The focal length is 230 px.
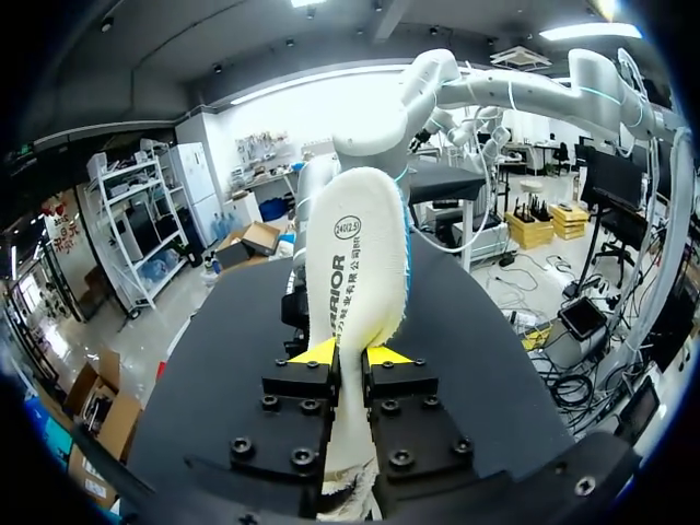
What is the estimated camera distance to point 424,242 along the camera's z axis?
24.25 inches

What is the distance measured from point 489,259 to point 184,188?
409.6 cm

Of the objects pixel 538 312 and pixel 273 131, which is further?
pixel 273 131

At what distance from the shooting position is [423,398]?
67 millimetres

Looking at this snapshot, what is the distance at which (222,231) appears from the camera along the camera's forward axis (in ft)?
11.139

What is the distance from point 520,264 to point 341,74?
4.434 meters

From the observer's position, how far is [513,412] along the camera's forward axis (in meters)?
0.185

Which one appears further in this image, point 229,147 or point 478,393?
point 229,147

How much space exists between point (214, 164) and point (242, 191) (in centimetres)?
107.8

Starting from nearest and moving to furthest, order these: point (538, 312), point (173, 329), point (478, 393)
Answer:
point (478, 393)
point (538, 312)
point (173, 329)

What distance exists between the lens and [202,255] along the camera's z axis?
3.113 m

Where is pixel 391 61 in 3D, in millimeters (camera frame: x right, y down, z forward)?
(746, -3765, 3231)

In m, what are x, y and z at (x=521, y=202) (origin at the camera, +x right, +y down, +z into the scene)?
(1.988, -0.638, 2.142)

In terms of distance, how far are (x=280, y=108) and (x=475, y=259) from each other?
14.239ft

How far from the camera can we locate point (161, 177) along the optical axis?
2.310 m

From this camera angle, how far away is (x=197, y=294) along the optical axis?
2.144 m

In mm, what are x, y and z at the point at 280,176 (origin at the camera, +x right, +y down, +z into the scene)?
(-1352, -1517, 4040)

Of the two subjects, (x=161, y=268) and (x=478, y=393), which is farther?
(x=161, y=268)

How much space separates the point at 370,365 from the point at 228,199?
464.3 centimetres

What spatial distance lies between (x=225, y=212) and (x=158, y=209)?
45.97 inches

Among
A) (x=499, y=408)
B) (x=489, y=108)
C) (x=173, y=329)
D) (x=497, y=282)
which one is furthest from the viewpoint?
(x=173, y=329)

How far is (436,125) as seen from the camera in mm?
1126

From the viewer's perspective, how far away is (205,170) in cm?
331.0
